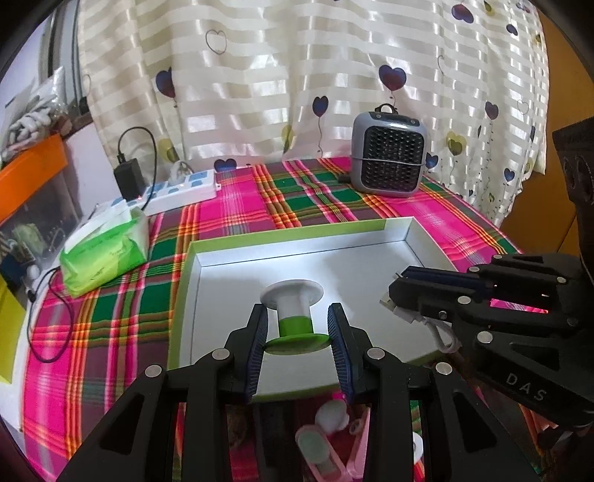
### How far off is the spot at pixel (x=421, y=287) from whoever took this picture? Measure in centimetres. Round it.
That's 11 cm.

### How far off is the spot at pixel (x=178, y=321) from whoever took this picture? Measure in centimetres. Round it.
That's 15 cm.

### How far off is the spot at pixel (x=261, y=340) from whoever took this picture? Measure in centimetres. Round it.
That's 9 cm.

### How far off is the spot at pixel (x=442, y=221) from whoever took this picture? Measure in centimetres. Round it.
That's 29 cm.

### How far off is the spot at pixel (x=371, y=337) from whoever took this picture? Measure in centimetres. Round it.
That's 17 cm.

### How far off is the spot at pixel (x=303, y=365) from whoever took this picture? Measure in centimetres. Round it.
That's 15 cm.

